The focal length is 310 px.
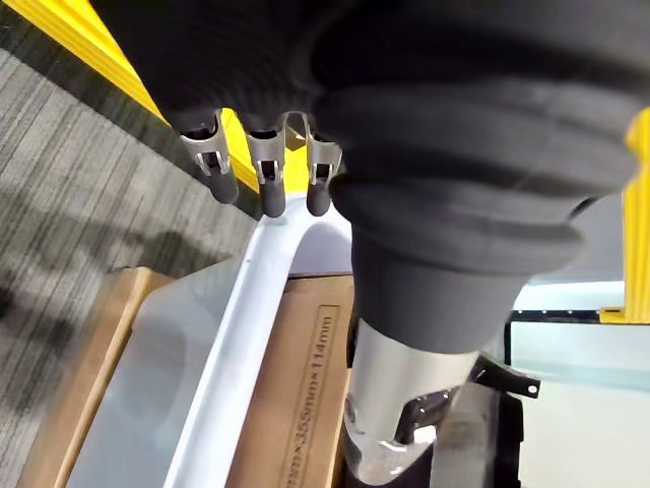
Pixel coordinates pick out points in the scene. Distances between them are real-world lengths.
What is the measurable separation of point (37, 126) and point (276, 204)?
0.555 m

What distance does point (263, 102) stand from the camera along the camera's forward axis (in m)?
0.079

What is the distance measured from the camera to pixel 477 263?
61mm

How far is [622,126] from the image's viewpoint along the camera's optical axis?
0.170 ft

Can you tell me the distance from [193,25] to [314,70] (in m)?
0.026

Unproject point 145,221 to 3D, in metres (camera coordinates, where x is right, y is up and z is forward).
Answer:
(-0.357, 0.063, 0.588)

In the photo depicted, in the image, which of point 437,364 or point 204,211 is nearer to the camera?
point 437,364

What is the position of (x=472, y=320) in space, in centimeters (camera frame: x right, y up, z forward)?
(3.2, -1.5, 7.1)

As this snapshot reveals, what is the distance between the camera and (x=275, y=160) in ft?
0.509

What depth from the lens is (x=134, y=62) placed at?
0.252ft

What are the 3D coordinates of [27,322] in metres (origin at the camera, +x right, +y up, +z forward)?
(-0.457, -0.103, 0.458)

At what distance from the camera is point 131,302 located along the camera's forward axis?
0.484m

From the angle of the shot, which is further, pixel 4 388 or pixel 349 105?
pixel 4 388

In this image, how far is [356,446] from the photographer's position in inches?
4.26

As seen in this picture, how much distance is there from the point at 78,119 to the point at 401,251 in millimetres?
683

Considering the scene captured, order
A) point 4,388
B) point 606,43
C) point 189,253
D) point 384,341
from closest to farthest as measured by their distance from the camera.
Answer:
1. point 606,43
2. point 384,341
3. point 4,388
4. point 189,253

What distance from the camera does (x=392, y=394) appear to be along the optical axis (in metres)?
0.089

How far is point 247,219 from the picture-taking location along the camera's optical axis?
75.6cm

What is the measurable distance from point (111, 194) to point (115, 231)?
0.217 ft

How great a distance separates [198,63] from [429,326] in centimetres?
8.2

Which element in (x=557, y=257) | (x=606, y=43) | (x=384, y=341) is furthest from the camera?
(x=384, y=341)

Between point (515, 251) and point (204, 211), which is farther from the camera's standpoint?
point (204, 211)
